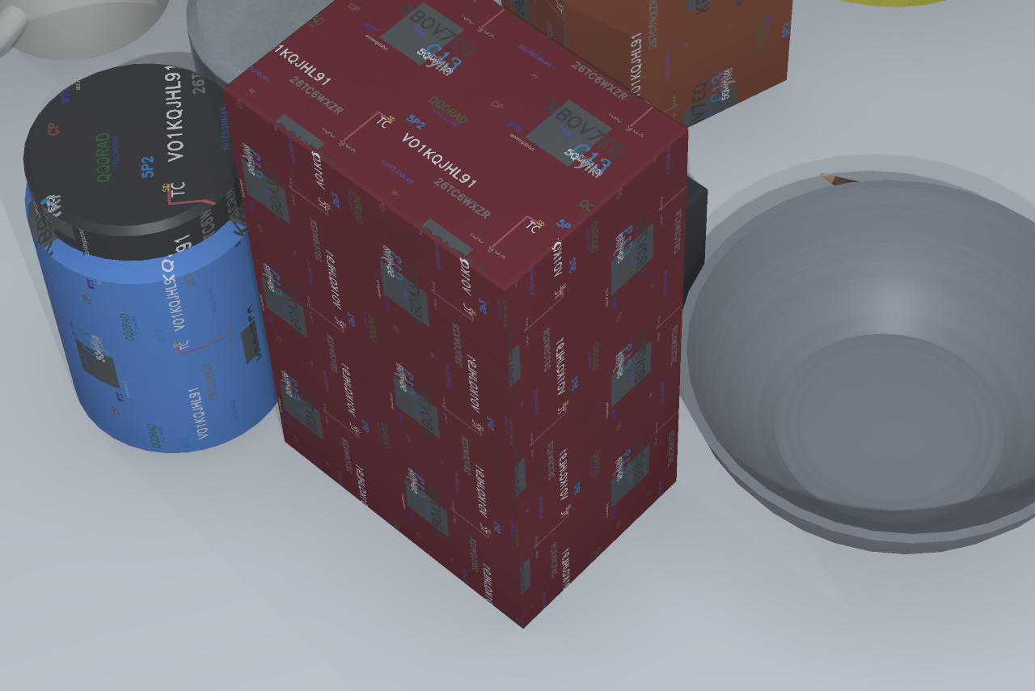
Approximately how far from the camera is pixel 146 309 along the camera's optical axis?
0.761 m

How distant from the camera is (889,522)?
2.624ft

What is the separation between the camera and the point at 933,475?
2.657ft

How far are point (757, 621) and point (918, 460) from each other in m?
0.073

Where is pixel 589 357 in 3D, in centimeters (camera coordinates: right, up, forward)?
(1.9, -0.3, 71.5)

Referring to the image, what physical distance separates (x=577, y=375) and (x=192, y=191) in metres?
0.120

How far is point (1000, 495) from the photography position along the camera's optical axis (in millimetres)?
798

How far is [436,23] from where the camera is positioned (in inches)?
27.79

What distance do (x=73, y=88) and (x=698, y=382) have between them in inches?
7.88

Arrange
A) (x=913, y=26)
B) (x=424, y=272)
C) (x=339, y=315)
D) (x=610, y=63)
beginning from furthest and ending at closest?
(x=913, y=26) → (x=610, y=63) → (x=339, y=315) → (x=424, y=272)

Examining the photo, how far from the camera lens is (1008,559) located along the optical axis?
797 mm

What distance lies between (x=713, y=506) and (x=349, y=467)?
11.0cm

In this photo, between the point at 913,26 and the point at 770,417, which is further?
the point at 913,26

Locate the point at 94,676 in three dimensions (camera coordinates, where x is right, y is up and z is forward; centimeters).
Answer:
(-12.3, -9.6, 78.2)

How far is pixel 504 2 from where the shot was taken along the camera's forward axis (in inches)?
33.80

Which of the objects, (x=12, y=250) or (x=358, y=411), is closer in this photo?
(x=358, y=411)

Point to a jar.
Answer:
(149,257)

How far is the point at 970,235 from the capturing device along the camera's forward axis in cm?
82.7
